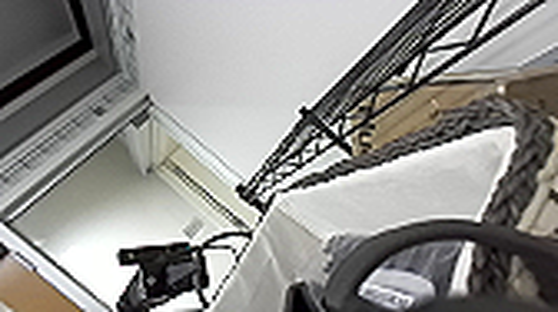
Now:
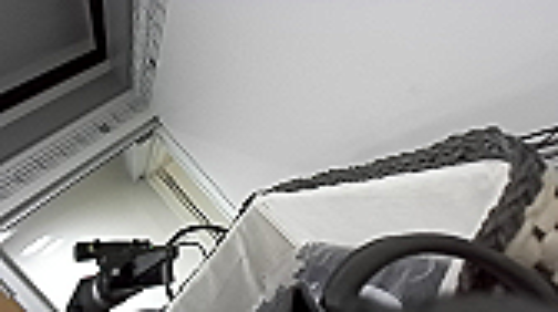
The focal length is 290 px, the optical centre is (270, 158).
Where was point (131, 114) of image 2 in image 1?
[122, 96]
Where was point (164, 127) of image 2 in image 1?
[156, 106]
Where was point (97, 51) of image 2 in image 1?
[83, 41]
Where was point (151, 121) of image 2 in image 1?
[142, 100]
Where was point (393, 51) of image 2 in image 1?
out of view
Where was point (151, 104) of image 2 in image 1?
[140, 84]
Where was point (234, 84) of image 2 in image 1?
[201, 29]
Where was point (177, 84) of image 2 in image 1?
[156, 50]
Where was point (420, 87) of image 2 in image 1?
out of view
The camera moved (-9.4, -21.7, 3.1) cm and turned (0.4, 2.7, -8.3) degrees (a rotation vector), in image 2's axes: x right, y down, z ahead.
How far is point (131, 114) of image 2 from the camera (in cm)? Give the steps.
In image 1: (122, 96)
Lens distortion: small
With the camera's turn undone = (122, 96) rotated by (-0.4, -2.7, 8.3) degrees = (115, 74)
Disparity in y = 74 - 114 = -40 px
Pixels from centre = 74 - 158 = -84 px
Depth = (focal length * move down - pixels from centre * move ahead) / disparity = (290 * (-21.7) - (-84) * 3.1) / (-40) = (-6293 - (-260.4)) / (-40) = -6032.6 / (-40) = 150.8 cm
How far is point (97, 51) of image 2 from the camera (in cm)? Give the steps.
In image 1: (83, 41)
Lens distortion: small
With the camera's turn undone = (83, 41) rotated by (-0.4, -2.7, 8.3) degrees = (83, 12)
Disparity in y = 12 - 51 = -39 px
Pixels from centre = 12 - 158 = -146 px
Depth = (focal length * move down - pixels from centre * move ahead) / disparity = (290 * (-21.7) - (-146) * 3.1) / (-39) = (-6293 - (-452.6)) / (-39) = -5840.4 / (-39) = 149.8 cm
